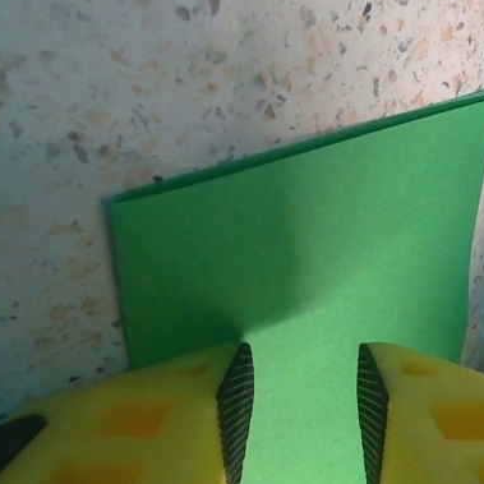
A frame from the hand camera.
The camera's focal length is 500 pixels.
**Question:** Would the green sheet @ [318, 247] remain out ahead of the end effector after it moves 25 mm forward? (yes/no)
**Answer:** no

